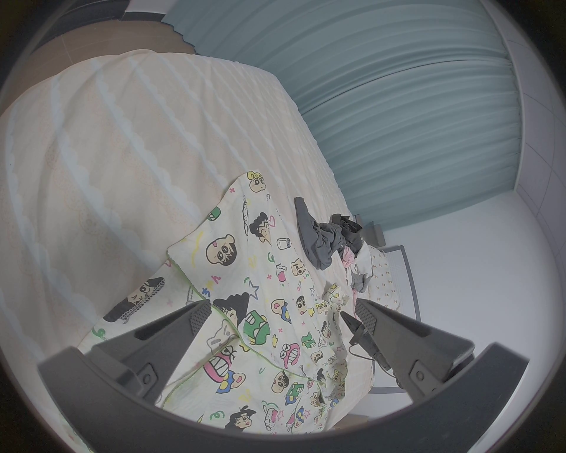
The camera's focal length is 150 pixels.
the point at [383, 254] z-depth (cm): 147.4
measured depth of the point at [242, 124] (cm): 31.0
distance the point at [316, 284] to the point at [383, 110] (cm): 135.8
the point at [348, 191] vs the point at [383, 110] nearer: point at [383, 110]
